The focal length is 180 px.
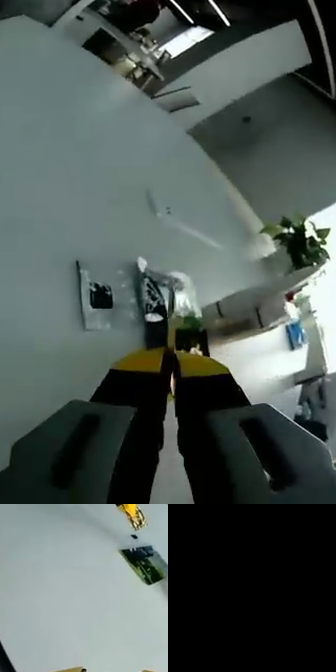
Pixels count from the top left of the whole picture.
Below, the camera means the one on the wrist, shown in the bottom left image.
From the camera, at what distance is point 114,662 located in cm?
25.0

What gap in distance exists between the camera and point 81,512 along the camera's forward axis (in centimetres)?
47.4

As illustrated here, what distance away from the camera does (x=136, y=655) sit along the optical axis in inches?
10.62

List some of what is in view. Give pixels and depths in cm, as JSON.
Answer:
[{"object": "dark green packet", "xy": [144, 563], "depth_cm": 43.3}]

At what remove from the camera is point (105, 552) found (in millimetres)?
401

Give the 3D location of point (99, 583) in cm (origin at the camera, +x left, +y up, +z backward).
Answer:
(-2.9, 0.8, -33.7)

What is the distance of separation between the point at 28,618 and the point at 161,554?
0.445m

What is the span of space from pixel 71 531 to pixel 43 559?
12.5 cm

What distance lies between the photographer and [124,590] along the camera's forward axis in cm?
35.1

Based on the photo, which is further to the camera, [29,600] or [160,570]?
[160,570]

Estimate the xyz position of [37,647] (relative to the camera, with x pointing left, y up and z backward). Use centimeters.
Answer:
(6.5, -7.9, -22.5)

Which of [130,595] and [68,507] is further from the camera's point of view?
[68,507]

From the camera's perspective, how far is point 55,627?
25.3 centimetres

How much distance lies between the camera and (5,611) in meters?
0.238

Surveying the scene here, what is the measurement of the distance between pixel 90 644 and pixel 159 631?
0.152m

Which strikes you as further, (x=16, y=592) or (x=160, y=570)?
(x=160, y=570)

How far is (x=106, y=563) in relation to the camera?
14.90 inches

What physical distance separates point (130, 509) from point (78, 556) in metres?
0.182
